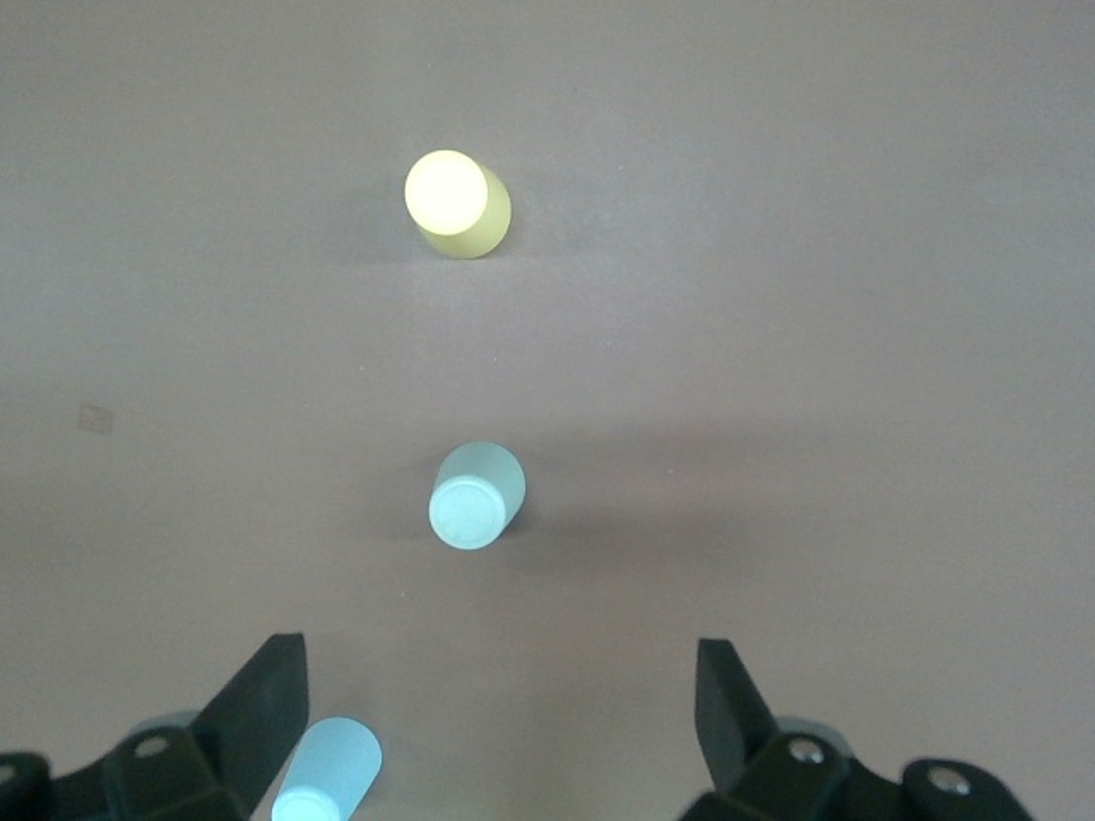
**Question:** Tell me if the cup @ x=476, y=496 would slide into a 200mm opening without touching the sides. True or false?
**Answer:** true

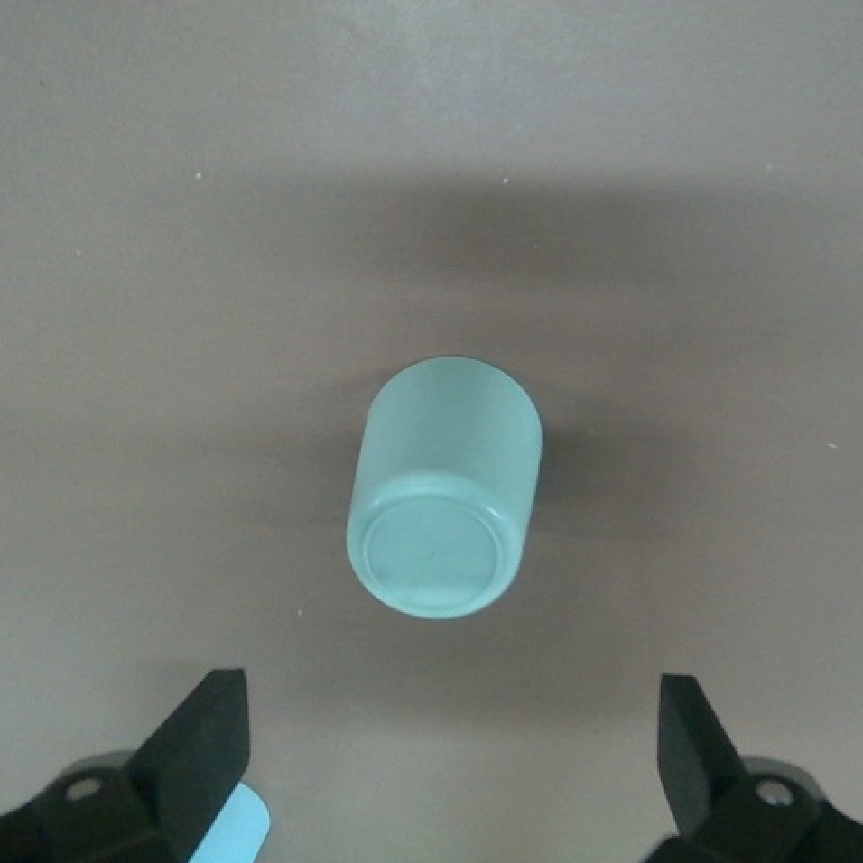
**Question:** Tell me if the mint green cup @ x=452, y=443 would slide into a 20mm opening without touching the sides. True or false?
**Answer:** false

